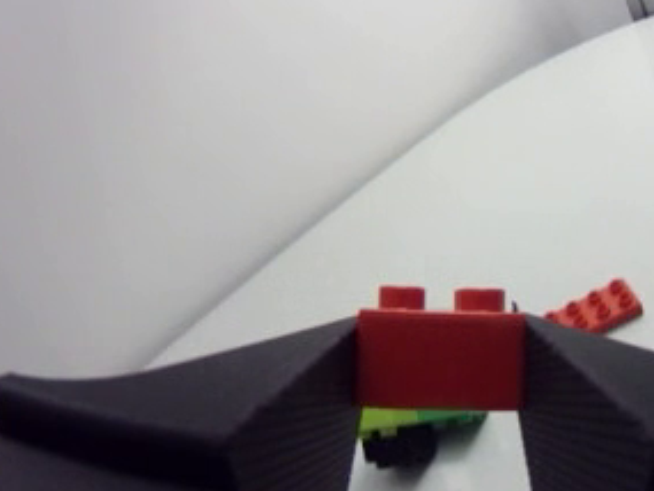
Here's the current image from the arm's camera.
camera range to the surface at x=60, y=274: 606 millimeters
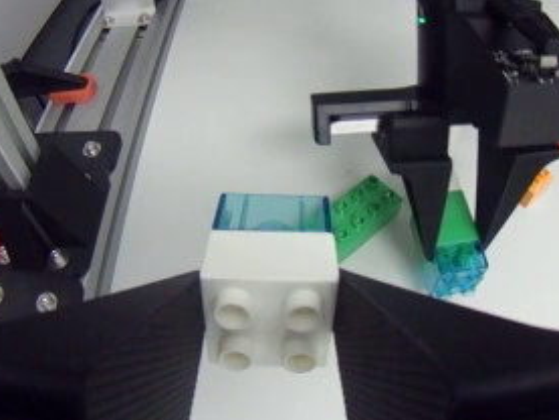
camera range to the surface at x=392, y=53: 447 millimeters
